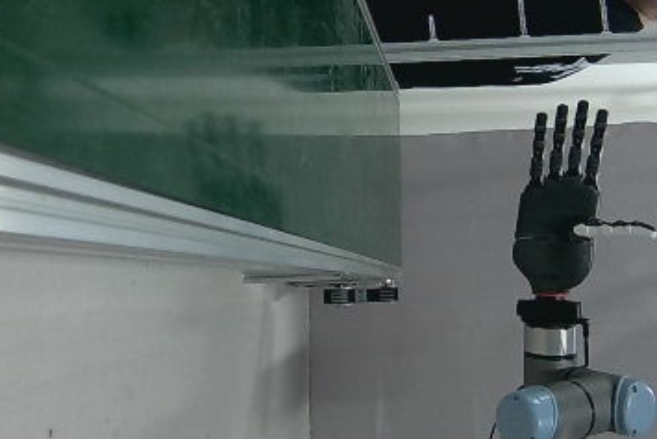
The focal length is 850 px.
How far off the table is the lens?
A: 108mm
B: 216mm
A
